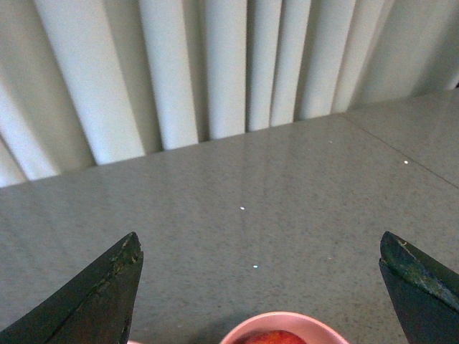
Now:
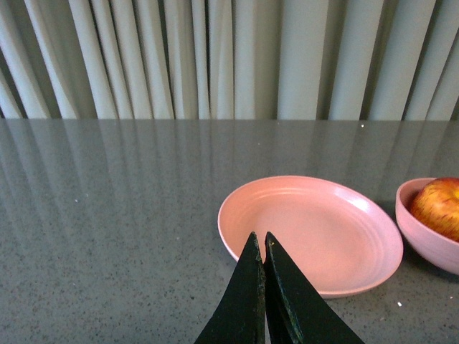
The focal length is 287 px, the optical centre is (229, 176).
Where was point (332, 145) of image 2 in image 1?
[158, 211]
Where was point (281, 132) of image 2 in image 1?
[92, 197]
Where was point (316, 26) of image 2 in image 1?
[99, 45]
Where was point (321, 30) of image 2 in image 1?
[109, 49]
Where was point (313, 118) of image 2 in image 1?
[142, 155]
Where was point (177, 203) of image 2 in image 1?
out of view
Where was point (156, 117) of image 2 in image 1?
out of view
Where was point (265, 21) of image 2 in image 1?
[11, 44]
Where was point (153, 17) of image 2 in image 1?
out of view
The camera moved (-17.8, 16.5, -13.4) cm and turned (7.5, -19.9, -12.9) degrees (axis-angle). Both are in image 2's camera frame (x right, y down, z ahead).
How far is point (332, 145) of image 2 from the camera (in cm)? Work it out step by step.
Match in image 1: (158, 211)
Lens distortion: small
Corrected for the turn = (158, 211) rotated by (-7.5, 19.9, 12.9) degrees = (248, 243)
Parallax in y = 243 - 145 = 98 px
Pixels from centre = 243 - 176 = 67 px
Depth = (focal length · move down - pixels from centre · move ahead) / parallax = (287 · 16.5 - 67 · (-13.4)) / 98 = (4735.5 - (-897.8)) / 98 = 5633.3 / 98 = 57.5 cm
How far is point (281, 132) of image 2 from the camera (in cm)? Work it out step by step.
Match in image 1: (92, 197)
Lens distortion: small
Corrected for the turn = (92, 197) rotated by (-7.5, 19.9, 12.9) degrees = (194, 213)
Parallax in x = 194 - 281 = -87 px
Pixels from centre = 194 - 229 = -35 px
Depth = (focal length · move right - pixels from centre · move ahead) / parallax = (287 · (-17.8) - (-35) · (-13.4)) / (-87) = (-5108.6 - 469) / (-87) = -5577.6 / (-87) = 64.1 cm
